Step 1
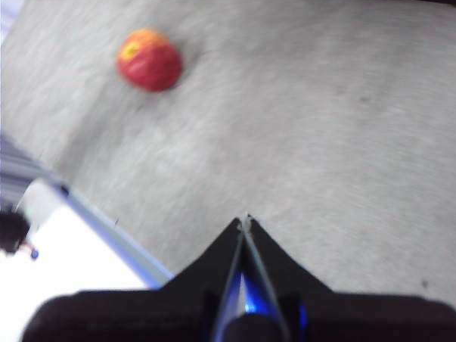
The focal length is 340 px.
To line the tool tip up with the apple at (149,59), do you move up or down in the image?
up
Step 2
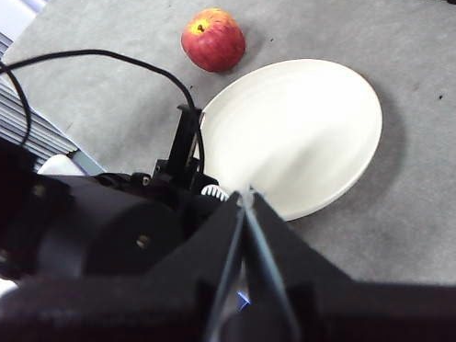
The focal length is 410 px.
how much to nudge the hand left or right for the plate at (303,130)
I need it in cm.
5.7 right
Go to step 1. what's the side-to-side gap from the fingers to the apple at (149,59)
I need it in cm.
11.5 left
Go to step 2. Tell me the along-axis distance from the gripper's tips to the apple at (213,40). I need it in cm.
37.0
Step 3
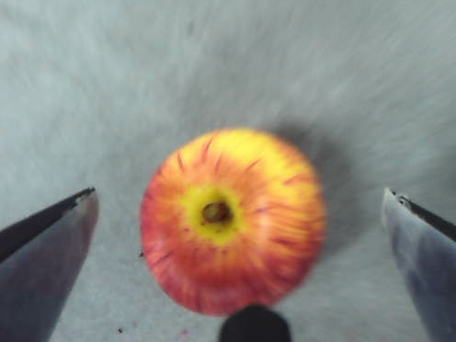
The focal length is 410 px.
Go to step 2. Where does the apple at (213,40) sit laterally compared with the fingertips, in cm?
4.1 left
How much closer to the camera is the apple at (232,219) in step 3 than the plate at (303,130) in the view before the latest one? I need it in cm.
29.7
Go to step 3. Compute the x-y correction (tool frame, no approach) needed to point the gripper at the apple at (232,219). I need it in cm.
0.6 left / 1.1 down
